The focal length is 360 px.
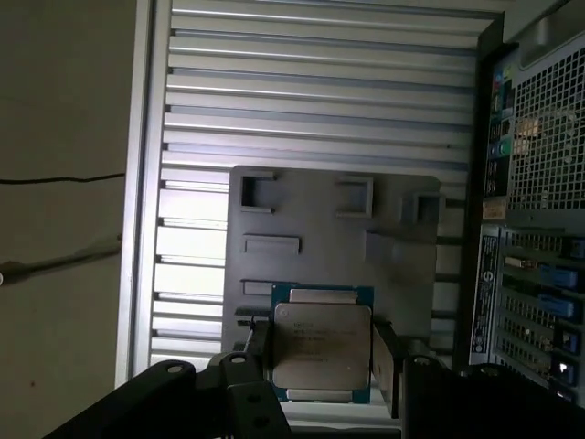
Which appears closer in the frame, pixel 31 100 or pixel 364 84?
pixel 364 84

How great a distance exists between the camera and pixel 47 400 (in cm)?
124.6

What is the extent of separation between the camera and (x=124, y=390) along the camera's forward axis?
9.3 centimetres

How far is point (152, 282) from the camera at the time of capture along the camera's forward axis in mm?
382

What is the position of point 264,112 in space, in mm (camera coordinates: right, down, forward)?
(-30, -117, 378)

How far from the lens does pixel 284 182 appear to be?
0.37m

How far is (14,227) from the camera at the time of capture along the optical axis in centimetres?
121.3

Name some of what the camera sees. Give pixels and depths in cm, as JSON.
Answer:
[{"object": "cpu", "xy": [322, 352], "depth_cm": 15.7}]

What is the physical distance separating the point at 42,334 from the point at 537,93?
1.50m

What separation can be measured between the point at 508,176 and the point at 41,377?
1.52 m

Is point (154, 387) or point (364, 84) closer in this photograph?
point (154, 387)

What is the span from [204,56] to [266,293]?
255 millimetres

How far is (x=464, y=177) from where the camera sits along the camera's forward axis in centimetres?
37.8

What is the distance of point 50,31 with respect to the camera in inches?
47.26

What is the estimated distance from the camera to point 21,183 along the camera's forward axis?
1196 mm

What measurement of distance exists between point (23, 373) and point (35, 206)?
583mm

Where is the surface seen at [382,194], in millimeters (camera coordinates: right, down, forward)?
(92, -31, 374)

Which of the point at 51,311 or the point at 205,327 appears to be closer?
the point at 205,327
